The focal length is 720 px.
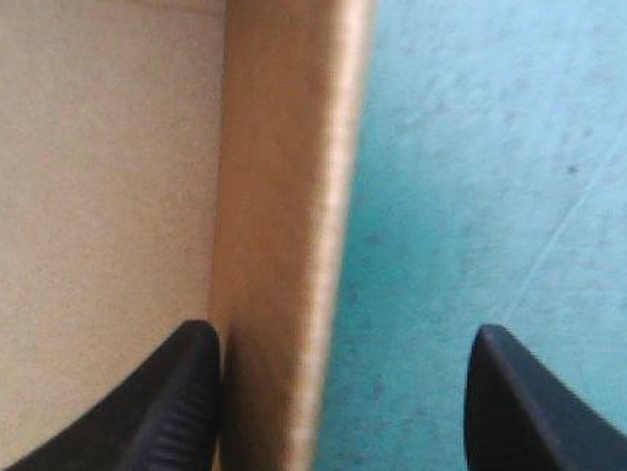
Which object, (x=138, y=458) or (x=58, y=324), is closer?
(x=138, y=458)

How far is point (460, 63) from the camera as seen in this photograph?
163mm

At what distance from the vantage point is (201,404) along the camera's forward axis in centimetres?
10.9

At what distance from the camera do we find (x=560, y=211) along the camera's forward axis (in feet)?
0.57

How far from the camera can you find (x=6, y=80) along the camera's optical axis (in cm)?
16.6

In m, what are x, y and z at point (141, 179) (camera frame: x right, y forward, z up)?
(-0.041, 0.172, 0.013)

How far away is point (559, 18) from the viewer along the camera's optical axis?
160 mm

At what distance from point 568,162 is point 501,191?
0.056 feet

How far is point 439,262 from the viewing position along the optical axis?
177 millimetres

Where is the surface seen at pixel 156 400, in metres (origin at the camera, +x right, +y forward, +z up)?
(-0.020, 0.094, -0.021)

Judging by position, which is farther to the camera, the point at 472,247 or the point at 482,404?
the point at 472,247

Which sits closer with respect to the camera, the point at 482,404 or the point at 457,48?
the point at 482,404

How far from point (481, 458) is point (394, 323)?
70mm

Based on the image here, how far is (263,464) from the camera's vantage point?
0.349ft

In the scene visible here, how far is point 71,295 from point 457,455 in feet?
0.35

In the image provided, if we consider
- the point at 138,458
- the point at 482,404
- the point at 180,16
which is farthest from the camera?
the point at 180,16

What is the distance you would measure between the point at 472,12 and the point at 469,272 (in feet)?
0.20

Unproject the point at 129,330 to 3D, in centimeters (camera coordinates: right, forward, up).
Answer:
(-4.5, 18.1, -2.3)

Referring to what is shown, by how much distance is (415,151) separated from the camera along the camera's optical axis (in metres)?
0.17

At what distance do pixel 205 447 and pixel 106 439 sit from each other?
30mm

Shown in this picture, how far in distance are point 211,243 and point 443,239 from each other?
5.7 centimetres

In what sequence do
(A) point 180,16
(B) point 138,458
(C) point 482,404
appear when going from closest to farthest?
(B) point 138,458 < (C) point 482,404 < (A) point 180,16

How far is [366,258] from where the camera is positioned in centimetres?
17.7
